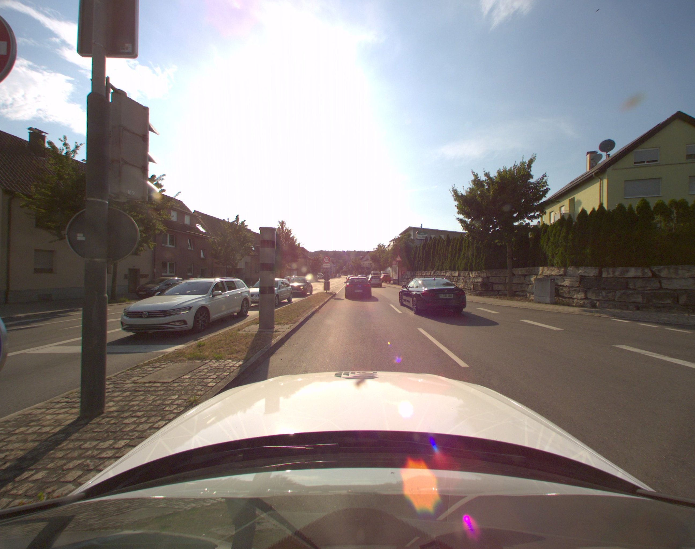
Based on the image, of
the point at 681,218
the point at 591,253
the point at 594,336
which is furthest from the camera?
the point at 591,253

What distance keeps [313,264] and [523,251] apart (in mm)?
60150

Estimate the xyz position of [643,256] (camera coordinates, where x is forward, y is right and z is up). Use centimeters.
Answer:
(996, 1116, 60)

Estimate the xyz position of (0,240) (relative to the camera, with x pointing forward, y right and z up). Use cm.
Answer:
(1378, -1866, 168)

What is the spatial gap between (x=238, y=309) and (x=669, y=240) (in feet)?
52.5

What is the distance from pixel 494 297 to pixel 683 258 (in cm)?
744

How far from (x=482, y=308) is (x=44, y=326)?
627 inches

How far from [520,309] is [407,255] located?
25743 millimetres

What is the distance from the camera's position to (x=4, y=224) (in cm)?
1383

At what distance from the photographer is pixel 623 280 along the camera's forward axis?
10.1m

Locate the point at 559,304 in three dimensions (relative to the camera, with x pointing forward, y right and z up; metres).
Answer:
(11.58, 9.24, -1.40)

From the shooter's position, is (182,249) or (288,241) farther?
(288,241)

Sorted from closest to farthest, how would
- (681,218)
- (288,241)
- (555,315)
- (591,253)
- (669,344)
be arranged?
(669,344) < (555,315) < (681,218) < (591,253) < (288,241)

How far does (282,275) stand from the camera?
55205 millimetres

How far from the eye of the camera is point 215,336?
20.2 ft

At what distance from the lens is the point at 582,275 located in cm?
1168

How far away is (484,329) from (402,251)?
101 ft

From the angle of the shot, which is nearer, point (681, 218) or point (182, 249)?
point (681, 218)

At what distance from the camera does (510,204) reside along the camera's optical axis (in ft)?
43.5

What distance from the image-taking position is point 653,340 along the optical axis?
5.53 metres

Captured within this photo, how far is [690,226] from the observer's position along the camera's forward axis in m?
9.39

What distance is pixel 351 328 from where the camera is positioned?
7435mm

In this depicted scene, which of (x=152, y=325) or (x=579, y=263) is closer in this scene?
(x=152, y=325)
